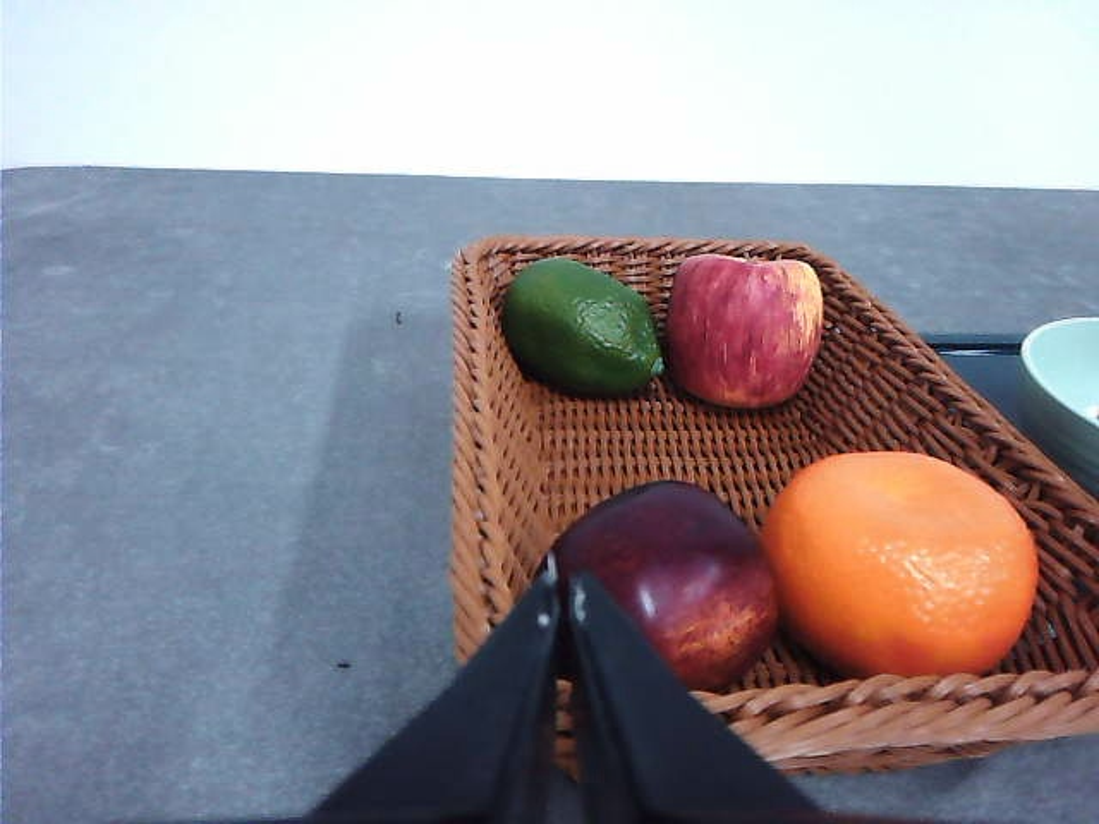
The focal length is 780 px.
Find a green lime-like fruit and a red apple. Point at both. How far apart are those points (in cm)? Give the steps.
Green lime-like fruit: at (577, 327), depth ≈ 34.8 cm
Red apple: at (746, 318), depth ≈ 33.4 cm
Offset in the image plane ≈ 7.2 cm
Depth offset = 34.8 − 33.4 = 1.4 cm
Straight-line distance = √(offset in the image plane² + depth offset²) = √(7.2² + 1.4²) = 7.3 cm
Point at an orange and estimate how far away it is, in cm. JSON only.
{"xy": [902, 558], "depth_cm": 21.2}
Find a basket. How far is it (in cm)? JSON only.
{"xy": [540, 454], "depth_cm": 33.3}
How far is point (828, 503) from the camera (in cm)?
23.1
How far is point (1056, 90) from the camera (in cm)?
73.2
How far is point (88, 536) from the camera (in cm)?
29.4
